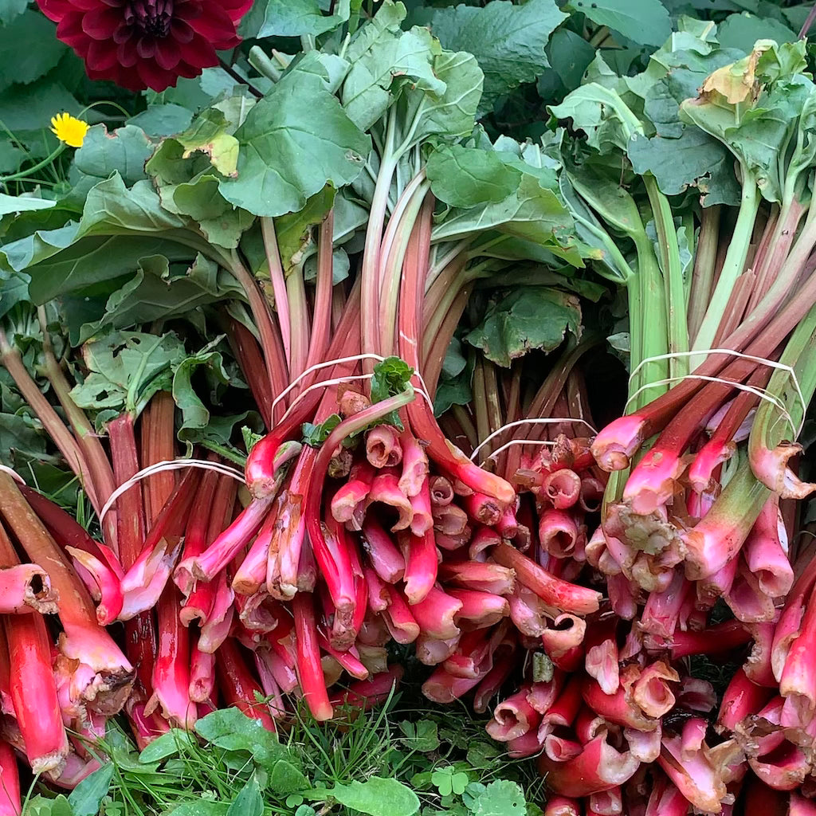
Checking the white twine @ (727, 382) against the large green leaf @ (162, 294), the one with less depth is the white twine.
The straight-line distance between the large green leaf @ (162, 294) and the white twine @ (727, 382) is 18.1 inches.
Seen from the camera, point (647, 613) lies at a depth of 34.0 inches.
